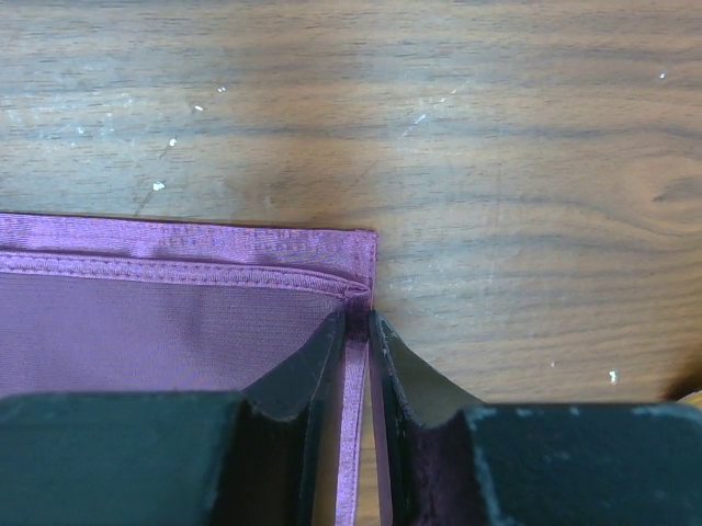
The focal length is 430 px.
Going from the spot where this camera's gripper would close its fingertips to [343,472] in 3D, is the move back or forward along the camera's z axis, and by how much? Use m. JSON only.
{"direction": "forward", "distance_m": 0.029}

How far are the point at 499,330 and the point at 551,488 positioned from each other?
0.139 m

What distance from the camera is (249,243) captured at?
13.9cm

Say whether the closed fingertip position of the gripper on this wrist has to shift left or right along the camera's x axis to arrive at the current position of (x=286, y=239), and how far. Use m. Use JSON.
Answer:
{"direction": "left", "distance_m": 0.022}

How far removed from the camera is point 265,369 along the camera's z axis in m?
0.155

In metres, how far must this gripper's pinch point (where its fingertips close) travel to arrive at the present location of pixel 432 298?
0.029

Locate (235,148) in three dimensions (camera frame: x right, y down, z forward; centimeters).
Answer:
(-3.8, -3.7, 13.0)

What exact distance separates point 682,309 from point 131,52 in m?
0.212

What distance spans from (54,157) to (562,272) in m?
0.170

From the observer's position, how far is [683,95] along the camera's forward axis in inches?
5.47

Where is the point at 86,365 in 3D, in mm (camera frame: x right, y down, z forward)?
(-95, 33, 148)

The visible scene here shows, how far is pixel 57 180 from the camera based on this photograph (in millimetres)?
127

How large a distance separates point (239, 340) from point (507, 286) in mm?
97

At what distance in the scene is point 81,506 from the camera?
2.9cm

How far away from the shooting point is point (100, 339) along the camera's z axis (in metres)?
0.145

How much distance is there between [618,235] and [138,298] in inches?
6.61

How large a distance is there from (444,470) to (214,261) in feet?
0.376

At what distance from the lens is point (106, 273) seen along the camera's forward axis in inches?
5.42

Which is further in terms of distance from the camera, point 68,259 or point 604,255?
point 604,255

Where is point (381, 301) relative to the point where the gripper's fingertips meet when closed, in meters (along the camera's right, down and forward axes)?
(0.009, -0.007, 0.004)

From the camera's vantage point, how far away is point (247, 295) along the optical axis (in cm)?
14.5

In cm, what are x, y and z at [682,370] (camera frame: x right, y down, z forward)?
(13.7, 4.3, 18.0)

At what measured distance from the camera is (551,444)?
0.032 metres

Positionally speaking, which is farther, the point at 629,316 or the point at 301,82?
the point at 629,316

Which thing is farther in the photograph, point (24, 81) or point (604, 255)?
point (604, 255)
